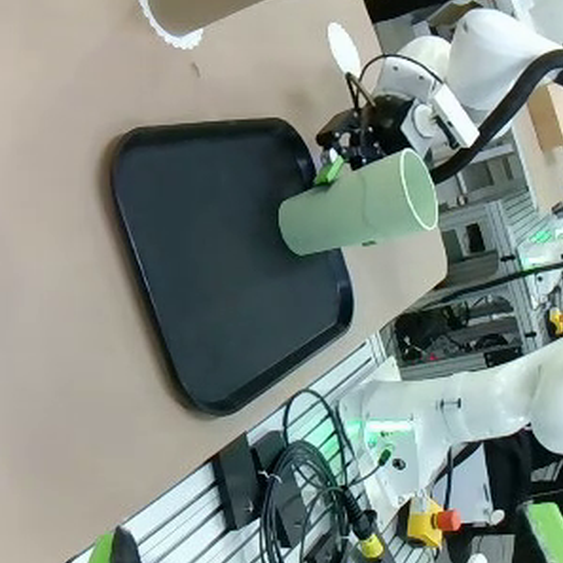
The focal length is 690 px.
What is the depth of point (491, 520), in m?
2.371
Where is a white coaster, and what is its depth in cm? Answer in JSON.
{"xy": [186, 42], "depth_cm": 67.3}
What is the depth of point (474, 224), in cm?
259.9
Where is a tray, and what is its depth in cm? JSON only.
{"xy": [241, 308], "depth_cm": 66.6}
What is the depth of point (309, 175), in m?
0.818
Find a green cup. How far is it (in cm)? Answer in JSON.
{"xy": [385, 199], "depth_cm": 67.8}
